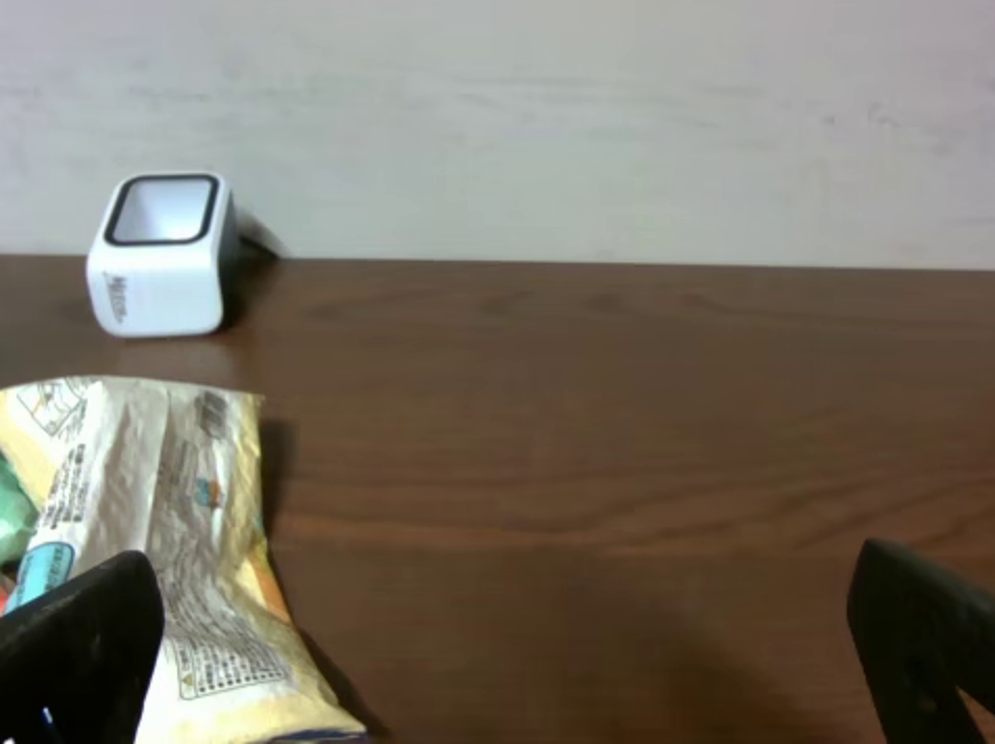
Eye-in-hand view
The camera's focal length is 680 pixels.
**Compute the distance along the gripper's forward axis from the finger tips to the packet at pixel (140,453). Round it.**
0.16 m more.

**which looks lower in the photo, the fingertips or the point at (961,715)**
The point at (961,715) is lower in the photo.

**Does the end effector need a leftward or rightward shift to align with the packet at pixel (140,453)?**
It's left for the packet at pixel (140,453).

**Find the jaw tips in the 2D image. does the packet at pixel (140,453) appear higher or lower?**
In the 2D image, the packet at pixel (140,453) appears higher than the jaw tips.

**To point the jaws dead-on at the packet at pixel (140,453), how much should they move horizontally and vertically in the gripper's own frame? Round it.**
You'd move 0.14 m left and 0.07 m down.

